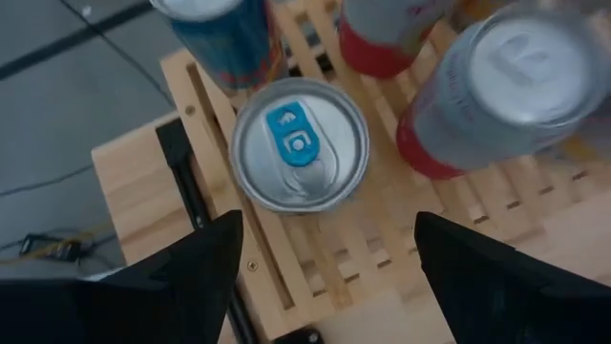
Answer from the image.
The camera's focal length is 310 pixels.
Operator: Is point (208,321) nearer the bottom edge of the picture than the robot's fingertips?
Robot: yes
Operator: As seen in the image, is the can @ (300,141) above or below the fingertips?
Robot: above
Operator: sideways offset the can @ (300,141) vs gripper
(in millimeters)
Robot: 13 mm left
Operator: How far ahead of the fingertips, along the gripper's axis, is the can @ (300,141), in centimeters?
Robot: 1.6 cm
